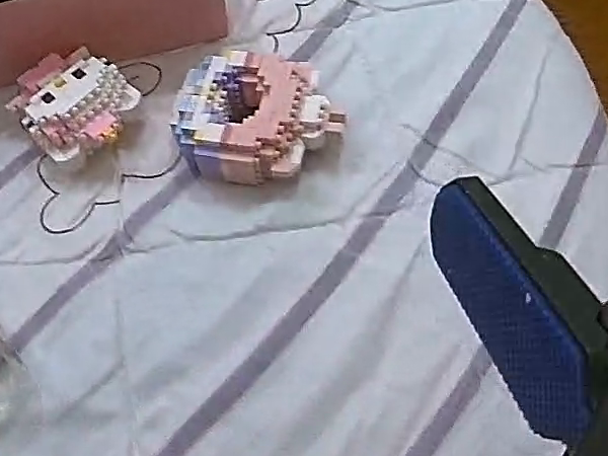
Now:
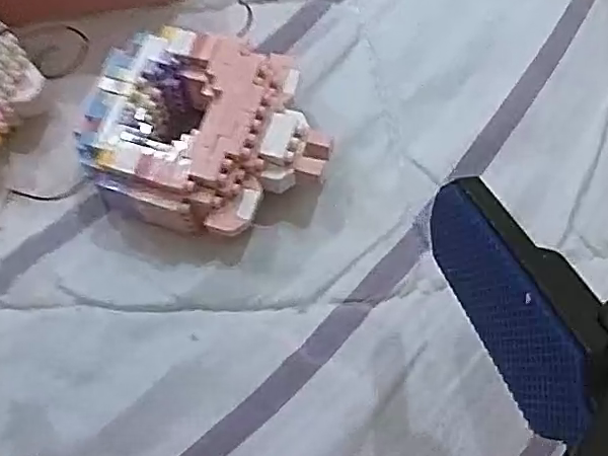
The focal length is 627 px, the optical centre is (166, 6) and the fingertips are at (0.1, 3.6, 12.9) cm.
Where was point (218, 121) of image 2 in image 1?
[270, 103]
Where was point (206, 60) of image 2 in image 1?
[256, 68]
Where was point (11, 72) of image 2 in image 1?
[117, 90]
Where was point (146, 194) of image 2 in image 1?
[229, 154]
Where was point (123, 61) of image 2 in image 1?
[198, 75]
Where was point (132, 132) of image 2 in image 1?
[214, 117]
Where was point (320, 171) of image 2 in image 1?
[341, 131]
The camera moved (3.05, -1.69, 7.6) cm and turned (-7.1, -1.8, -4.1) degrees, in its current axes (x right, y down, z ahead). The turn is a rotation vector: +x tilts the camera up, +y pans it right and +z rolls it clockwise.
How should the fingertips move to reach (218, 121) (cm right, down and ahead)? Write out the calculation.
Same point in image 1: (270, 103)
Lens distortion: small
With the camera's turn undone = (270, 103) rotated by (7.1, 1.8, 4.1) degrees = (285, 33)
Shift in y = 33 - 121 = -88 px
Pixels from centre = 33 - 6 = 27 px
Depth = (focal length · move down - pixels from centre · move ahead) / shift = (627 · (-1.69) - 27 · 7.6) / (-88) = (-1059.63 - 205.2) / (-88) = -1264.83 / (-88) = 14.4 cm
Right of the camera = (x - centre x) · depth / focal length = (218 - 166) · 14.4 / 627 = 1.2 cm
Down from the camera = (y - centre y) · depth / focal length = (121 - 6) · 14.4 / 627 = 2.6 cm
Offset = (right, down, depth) - fingertips = (1.2, 2.6, 14.4) - (0.1, 3.6, 12.9) = (1.1, -1.0, 1.5) cm
Between the fingers? no
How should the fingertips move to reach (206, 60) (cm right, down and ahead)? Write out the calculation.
Same point in image 1: (256, 68)
Lens distortion: small
With the camera's turn undone = (256, 68) rotated by (7.1, 1.8, 4.1) degrees = (274, -3)
Shift in x = 274 - 206 = 68 px
Pixels from centre = 274 - 166 = 108 px
Depth = (focal length · move right - pixels from centre · move ahead) / shift = (627 · 3.05 - 108 · 7.6) / 68 = (1912.35 - 820.8) / 68 = 1091.55 / 68 = 16.1 cm
Right of the camera = (x - centre x) · depth / focal length = (206 - 166) · 16.1 / 627 = 1.0 cm
Down from the camera = (y - centre y) · depth / focal length = (60 - 6) · 16.1 / 627 = 1.4 cm
Offset = (right, down, depth) - fingertips = (1.0, 1.4, 16.1) - (0.1, 3.6, 12.9) = (0.9, -2.2, 3.2) cm
Between the fingers? no
